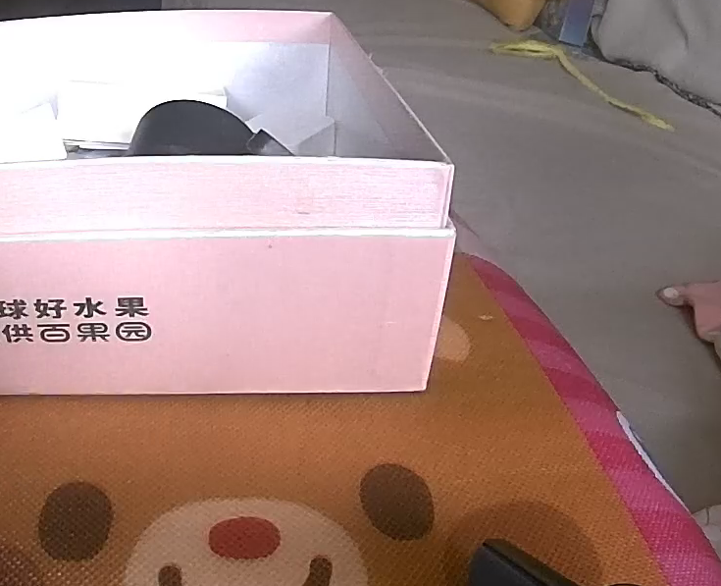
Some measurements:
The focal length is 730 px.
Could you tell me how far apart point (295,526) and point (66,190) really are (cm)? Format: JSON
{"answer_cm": 9.3}

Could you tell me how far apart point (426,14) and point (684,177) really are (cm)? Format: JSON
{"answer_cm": 69.5}

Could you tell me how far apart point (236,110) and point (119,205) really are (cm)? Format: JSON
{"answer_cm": 19.8}

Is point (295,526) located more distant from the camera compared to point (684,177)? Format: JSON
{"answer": false}

